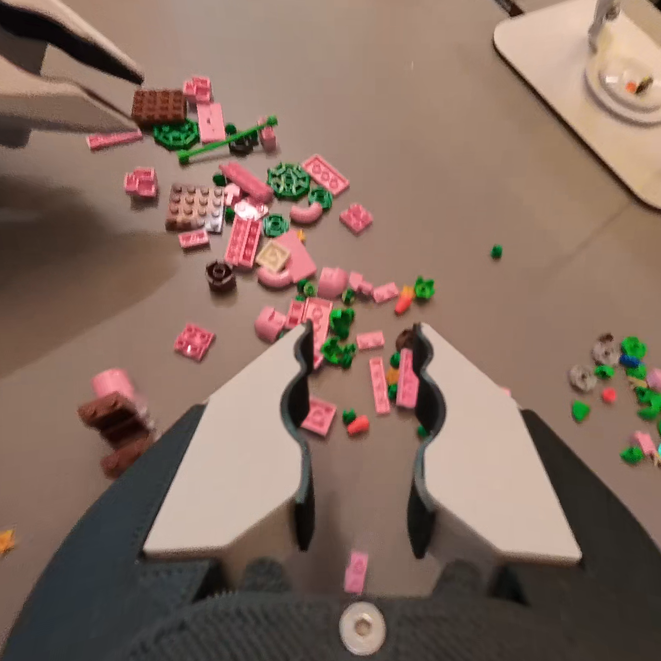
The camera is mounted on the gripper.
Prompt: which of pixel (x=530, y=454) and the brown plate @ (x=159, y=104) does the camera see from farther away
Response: brown plate @ (x=159, y=104)

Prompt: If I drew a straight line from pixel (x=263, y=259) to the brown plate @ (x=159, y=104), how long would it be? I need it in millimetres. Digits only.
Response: 131

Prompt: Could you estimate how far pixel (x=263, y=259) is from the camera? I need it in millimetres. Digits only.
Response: 244

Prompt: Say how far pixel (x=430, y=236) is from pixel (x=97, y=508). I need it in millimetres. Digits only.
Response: 243

